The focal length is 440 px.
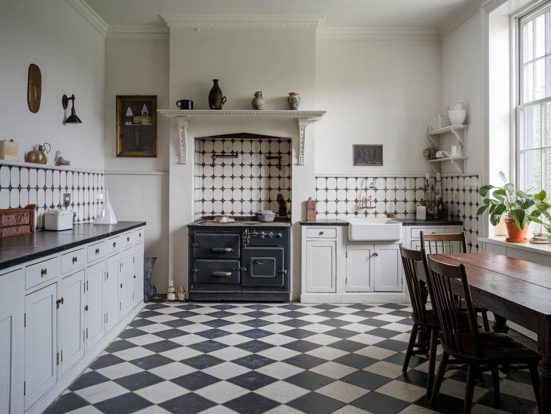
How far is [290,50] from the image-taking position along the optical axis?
5258 mm

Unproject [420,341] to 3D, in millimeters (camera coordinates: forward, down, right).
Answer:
(3424, 1053, 1140)

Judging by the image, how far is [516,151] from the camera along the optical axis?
4.48m

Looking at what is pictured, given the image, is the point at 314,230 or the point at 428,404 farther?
the point at 314,230

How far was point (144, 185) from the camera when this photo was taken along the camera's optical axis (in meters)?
5.45

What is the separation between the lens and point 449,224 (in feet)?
16.6

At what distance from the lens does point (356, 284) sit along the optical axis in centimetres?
507

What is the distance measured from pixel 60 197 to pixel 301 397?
9.76 feet

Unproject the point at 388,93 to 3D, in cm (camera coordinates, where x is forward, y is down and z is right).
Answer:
(562, -146, 146)

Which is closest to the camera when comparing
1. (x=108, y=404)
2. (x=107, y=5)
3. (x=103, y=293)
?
(x=108, y=404)

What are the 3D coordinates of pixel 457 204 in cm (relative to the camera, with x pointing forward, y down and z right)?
(518, -3, 217)

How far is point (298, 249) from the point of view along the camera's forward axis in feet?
17.1

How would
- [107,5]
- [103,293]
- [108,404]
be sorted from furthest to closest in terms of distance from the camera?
[107,5] > [103,293] > [108,404]

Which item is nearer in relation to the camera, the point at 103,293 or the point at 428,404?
the point at 428,404

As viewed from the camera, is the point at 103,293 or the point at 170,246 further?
the point at 170,246

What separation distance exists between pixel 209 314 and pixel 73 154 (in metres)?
2.20

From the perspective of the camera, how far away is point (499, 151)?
178 inches

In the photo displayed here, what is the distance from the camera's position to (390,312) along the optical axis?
468cm

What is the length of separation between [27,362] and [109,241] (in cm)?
150

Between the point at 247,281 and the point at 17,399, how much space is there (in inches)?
116

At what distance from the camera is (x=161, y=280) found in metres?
5.48

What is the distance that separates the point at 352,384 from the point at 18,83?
3452mm

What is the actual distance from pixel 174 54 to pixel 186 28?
342mm
